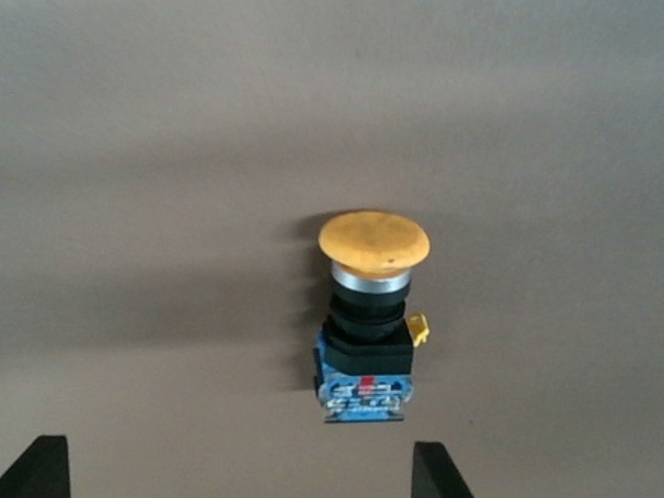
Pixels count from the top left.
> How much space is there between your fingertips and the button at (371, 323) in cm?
7.2 cm
